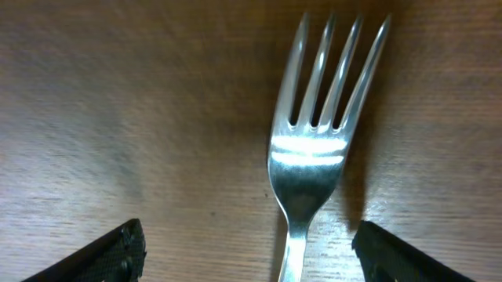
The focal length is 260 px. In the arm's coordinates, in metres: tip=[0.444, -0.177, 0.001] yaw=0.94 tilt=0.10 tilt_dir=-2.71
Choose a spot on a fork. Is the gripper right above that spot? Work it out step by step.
Fork: pixel (309, 147)
Spot straight below the gripper: (250, 217)
Offset right in the picture ≈ 0.020 m
Offset up in the picture ≈ 0.035 m
Picture right, in the arm's axes = (cos(yaw), sin(yaw)) = (cos(0.94), sin(0.94)) = (0.590, 0.808)
Picture up, in the arm's axes = (-sin(yaw), cos(yaw)) = (-0.808, 0.590)
Move = offset right × picture right + offset up × picture up = 0.020 × (0.590, 0.808) + 0.035 × (-0.808, 0.590) = (-0.016, 0.037) m
Goal = tip + move = (0.444, -0.177) + (-0.016, 0.037) = (0.428, -0.140) m
Length of the move = √((-0.016)² + 0.037²) = 0.040 m
Lined up (within 0.02 m)? 0.040 ≥ 0.02, so no
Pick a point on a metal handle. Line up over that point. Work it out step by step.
Metal handle: pixel (292, 267)
Spot straight below the gripper: (250, 217)
Offset right in the picture ≈ 0.018 m
Offset up in the picture ≈ -0.020 m
Picture right, in the arm's axes = (cos(yaw), sin(yaw)) = (cos(0.94), sin(0.94)) = (0.590, 0.808)
Picture up, in the arm's axes = (-sin(yaw), cos(yaw)) = (-0.808, 0.590)
Move = offset right × picture right + offset up × picture up = 0.018 × (0.590, 0.808) + (-0.020) × (-0.808, 0.590) = (0.027, 0.003) m
Goal = tip + move = (0.444, -0.177) + (0.027, 0.003) = (0.471, -0.174) m
Length of the move = √(0.027² + 0.003²) = 0.027 m
Lined up already (within 0.02 m)? 0.027 ≥ 0.02, so no
